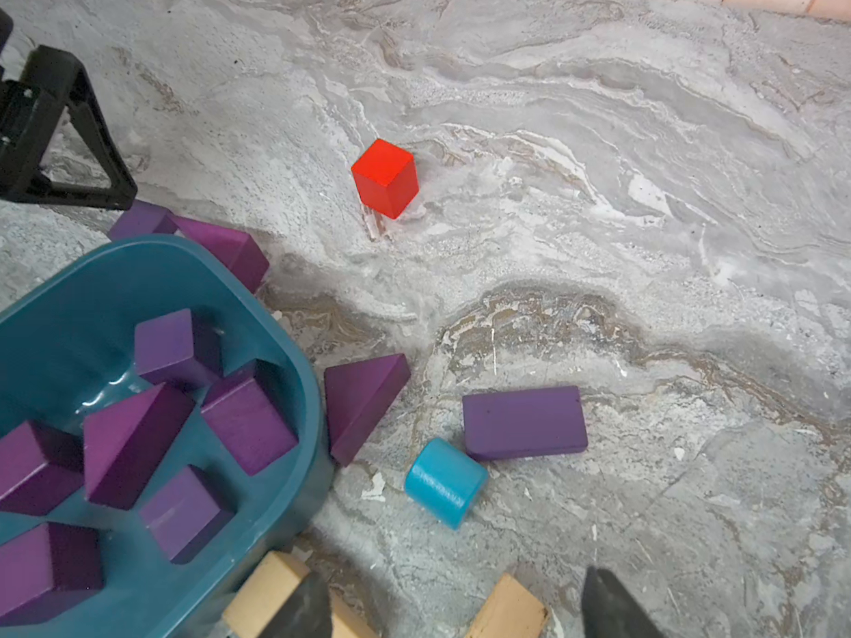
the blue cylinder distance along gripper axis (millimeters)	95
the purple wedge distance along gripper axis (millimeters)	127
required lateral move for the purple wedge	left
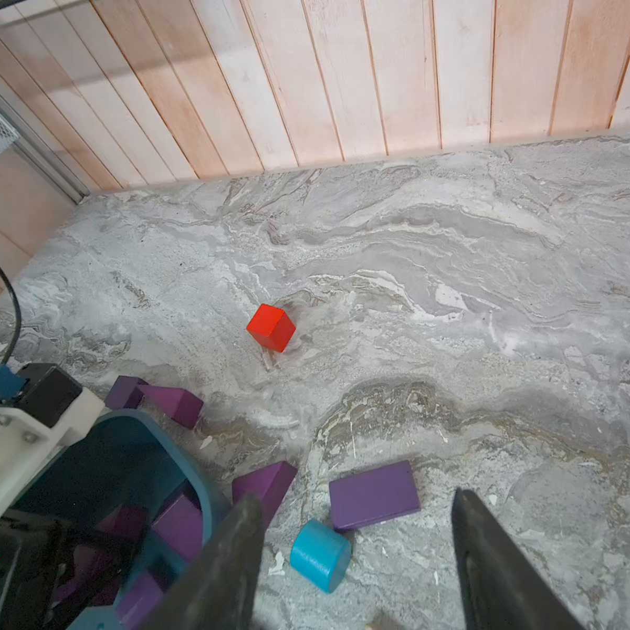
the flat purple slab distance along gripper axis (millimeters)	104
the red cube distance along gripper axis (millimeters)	228
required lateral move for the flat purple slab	right
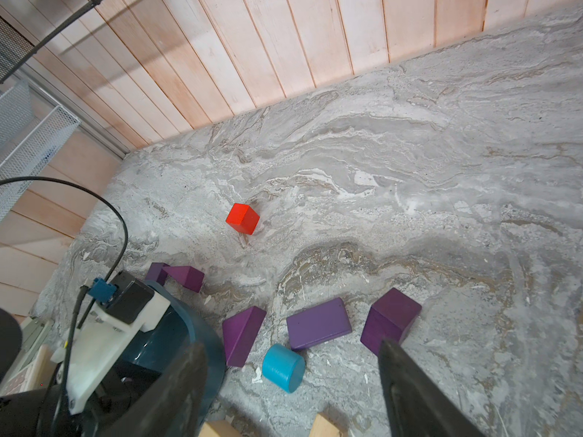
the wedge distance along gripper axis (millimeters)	113
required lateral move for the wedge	left
